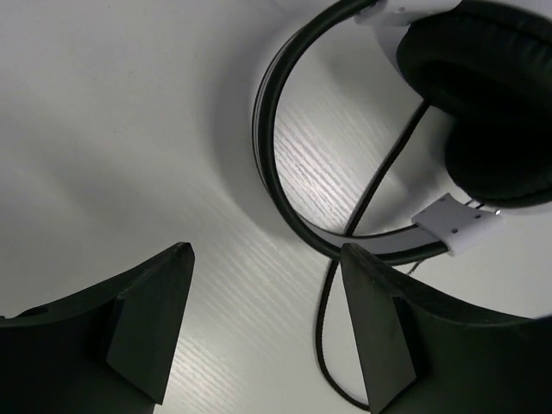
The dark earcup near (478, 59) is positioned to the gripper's right.
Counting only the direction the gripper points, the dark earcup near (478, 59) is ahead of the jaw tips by 6 centimeters.
